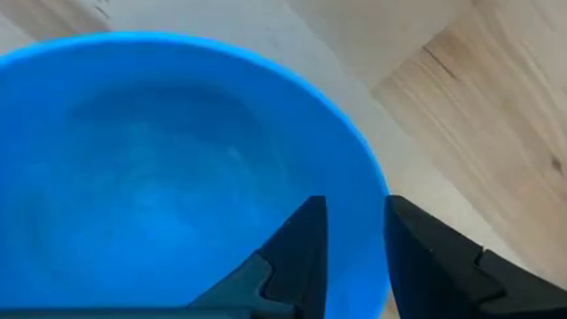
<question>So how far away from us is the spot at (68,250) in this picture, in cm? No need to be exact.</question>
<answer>15cm.</answer>
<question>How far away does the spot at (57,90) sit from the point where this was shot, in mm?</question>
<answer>118mm.</answer>
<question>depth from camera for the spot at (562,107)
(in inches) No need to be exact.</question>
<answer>5in.</answer>
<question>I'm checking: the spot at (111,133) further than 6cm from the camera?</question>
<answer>Yep.</answer>
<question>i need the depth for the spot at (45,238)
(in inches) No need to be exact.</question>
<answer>6in.</answer>
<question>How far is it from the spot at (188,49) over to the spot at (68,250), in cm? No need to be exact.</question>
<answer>8cm.</answer>
